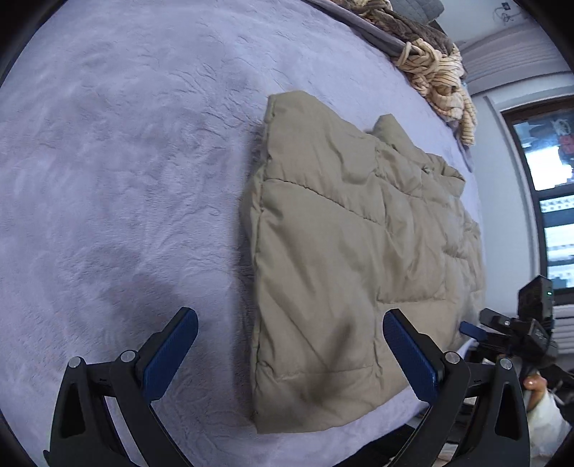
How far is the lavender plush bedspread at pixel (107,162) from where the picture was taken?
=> I'd say 4.7 inches.
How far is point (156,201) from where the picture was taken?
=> I'd say 5.5 inches.
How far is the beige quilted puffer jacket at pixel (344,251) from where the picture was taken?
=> I'd say 6.1 inches.
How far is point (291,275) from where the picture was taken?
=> I'd say 5.4 inches.
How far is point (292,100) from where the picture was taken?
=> I'd say 6.4 inches.
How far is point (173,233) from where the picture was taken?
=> I'd say 5.7 inches.
